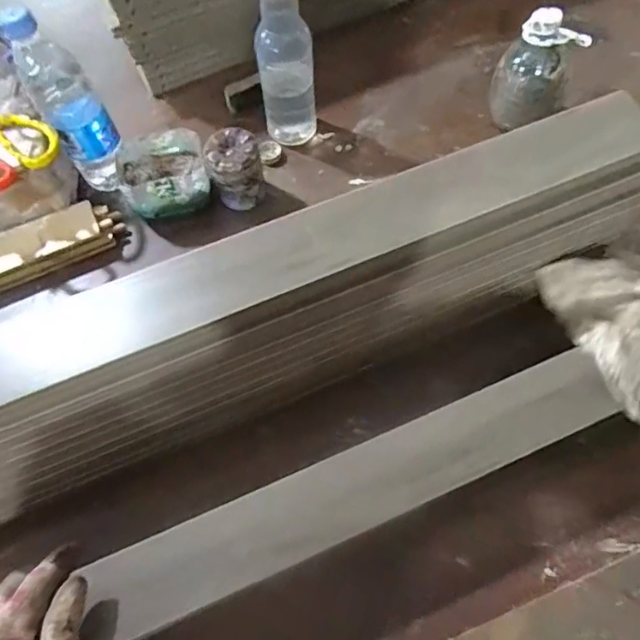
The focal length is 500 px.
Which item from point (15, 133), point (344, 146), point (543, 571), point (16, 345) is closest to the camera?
point (16, 345)

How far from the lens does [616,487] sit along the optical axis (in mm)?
463

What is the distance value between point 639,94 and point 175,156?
2.044 feet

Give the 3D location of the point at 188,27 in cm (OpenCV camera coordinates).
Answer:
(-17.4, -38.7, 68.4)

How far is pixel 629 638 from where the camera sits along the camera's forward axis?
1079mm

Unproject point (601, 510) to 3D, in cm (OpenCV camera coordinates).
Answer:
(26.1, 17.7, 46.1)

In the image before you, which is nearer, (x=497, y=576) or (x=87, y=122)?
(x=497, y=576)

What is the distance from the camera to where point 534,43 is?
1.898 feet

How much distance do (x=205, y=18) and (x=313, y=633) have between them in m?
0.740

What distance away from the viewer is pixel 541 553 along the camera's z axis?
17.57 inches

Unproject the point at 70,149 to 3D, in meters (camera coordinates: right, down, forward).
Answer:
(-0.290, -0.198, 0.596)

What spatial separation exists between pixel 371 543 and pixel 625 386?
0.270m

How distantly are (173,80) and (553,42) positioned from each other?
495 mm

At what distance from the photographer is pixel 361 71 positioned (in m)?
0.817

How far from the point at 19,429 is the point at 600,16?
0.885 m

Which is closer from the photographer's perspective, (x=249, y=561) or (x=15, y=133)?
(x=249, y=561)

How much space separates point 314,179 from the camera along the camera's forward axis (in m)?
0.652

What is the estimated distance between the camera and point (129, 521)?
0.488 m

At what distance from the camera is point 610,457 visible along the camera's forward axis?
46.2 cm

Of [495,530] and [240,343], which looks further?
[495,530]

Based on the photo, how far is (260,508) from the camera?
384 millimetres

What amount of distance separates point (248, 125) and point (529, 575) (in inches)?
24.87

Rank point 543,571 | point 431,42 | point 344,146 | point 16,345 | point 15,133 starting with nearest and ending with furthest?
1. point 16,345
2. point 543,571
3. point 15,133
4. point 344,146
5. point 431,42
